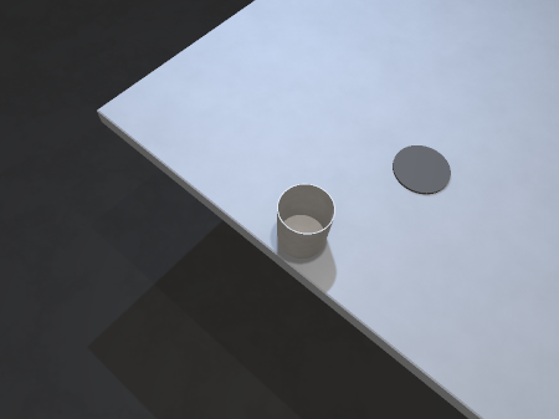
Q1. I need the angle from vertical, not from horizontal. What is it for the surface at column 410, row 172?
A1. Roughly 90°

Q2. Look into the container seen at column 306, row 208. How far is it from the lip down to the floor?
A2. Roughly 2.8 inches

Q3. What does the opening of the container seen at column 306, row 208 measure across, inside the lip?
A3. Roughly 2.7 inches

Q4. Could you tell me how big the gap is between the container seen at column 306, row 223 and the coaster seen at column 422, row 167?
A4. Roughly 5.4 inches

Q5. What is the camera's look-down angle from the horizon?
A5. Roughly 60°

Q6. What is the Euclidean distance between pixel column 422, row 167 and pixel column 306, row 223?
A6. Roughly 7.9 inches

